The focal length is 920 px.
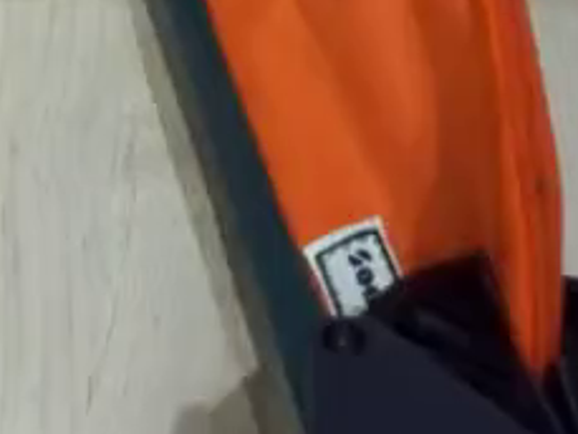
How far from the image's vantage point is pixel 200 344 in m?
0.257

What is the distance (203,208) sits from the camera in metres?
0.271

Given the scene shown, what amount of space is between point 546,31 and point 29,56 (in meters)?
0.179

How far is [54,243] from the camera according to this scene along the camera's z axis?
257 millimetres

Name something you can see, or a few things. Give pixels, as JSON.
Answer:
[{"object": "orange fabric", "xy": [359, 3]}]

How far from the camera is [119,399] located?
0.247m

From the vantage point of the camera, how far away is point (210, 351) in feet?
0.843

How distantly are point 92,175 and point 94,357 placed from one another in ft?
0.174

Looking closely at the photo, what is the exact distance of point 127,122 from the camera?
10.83 inches

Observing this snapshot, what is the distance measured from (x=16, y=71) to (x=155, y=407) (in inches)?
4.21

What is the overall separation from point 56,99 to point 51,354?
76mm

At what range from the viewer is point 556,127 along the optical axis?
0.314 metres

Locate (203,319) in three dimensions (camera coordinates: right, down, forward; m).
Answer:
(-0.024, 0.029, 0.260)

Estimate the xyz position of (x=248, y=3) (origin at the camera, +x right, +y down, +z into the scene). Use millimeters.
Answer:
(-9, -48, 207)

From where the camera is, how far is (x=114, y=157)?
0.270 metres
